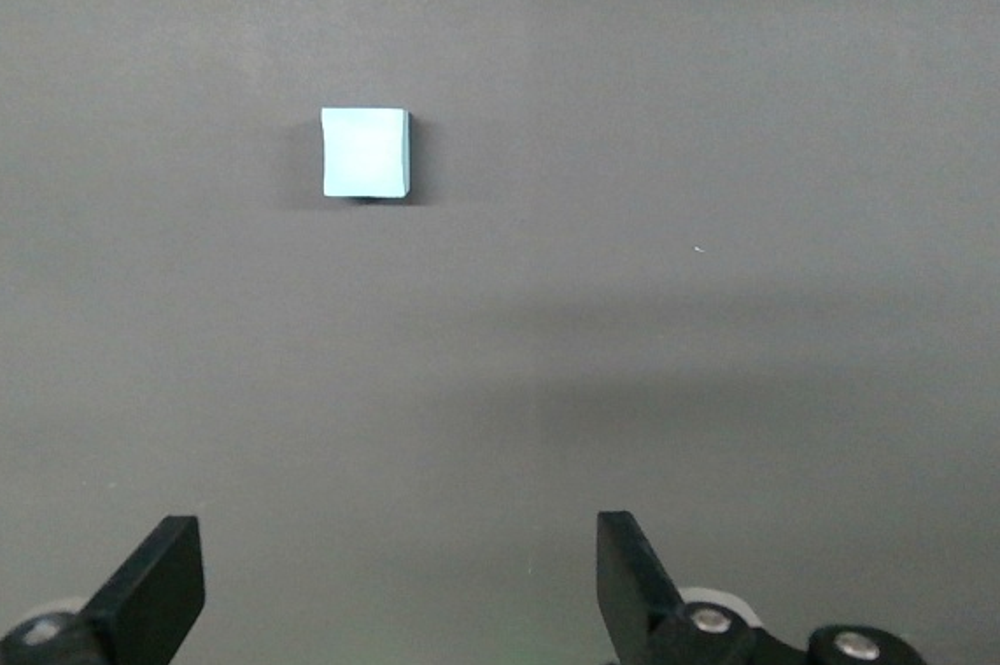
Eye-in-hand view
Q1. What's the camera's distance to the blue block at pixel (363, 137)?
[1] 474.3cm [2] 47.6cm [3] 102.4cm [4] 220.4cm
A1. 2

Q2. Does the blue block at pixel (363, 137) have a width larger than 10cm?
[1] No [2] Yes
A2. 1

